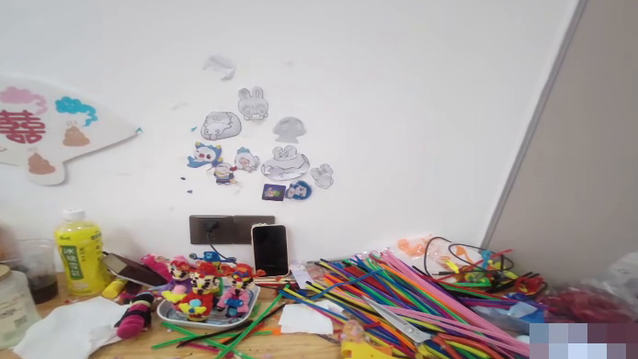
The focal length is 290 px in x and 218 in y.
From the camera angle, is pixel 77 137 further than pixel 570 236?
No

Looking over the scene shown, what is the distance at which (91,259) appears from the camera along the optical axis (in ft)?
1.504

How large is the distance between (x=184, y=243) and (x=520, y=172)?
0.756 metres

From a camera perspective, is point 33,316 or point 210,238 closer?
point 33,316

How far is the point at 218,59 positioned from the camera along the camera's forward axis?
504 mm

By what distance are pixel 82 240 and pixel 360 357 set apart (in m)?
0.485

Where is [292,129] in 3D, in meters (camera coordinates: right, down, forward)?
(-0.053, -0.122, 0.562)

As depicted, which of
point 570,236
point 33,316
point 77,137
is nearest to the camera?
point 33,316

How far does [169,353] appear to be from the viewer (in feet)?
1.149

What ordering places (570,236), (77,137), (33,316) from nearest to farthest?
1. (33,316)
2. (77,137)
3. (570,236)

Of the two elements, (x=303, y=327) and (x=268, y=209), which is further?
(x=268, y=209)

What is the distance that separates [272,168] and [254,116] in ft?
0.424

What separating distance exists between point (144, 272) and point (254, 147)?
14.24 inches

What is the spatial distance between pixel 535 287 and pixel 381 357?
1.257ft

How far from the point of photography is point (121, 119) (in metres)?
0.490

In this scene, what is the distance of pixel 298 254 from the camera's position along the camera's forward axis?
63.5 centimetres

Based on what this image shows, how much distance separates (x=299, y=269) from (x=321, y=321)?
175 mm

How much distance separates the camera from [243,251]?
61.3cm

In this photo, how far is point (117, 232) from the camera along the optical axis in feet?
1.767

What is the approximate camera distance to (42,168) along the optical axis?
47.5 centimetres

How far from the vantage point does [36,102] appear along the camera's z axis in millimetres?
450

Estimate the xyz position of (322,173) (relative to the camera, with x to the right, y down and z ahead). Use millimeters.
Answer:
(4, -13, 598)

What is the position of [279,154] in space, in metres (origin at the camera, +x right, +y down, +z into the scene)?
(-0.079, -0.063, 0.566)
